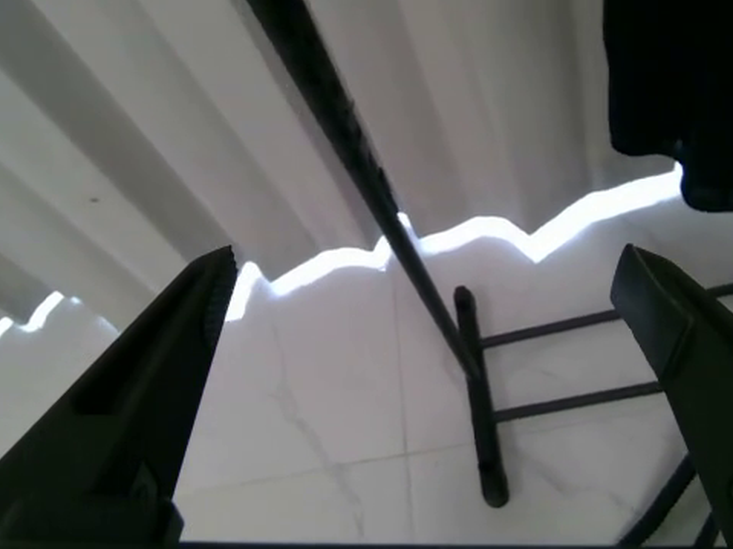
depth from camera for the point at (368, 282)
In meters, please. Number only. 1.070
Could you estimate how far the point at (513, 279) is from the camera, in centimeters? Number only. 95.1
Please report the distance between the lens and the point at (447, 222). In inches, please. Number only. 42.1
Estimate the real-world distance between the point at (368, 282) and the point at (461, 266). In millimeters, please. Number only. 201
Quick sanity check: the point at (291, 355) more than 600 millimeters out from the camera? yes
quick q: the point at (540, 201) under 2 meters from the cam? yes
